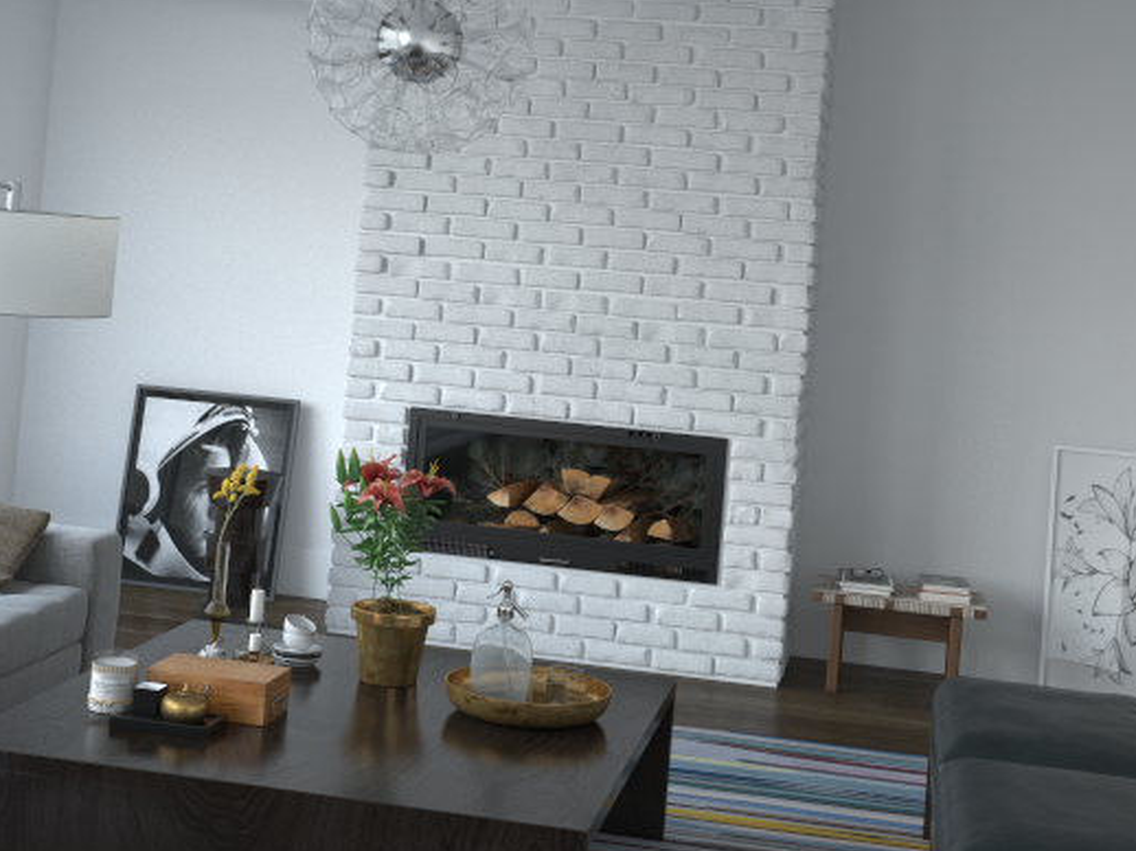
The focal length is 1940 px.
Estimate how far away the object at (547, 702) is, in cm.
447.5
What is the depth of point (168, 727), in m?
4.106
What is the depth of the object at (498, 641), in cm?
452.8
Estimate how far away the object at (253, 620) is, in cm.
482.0
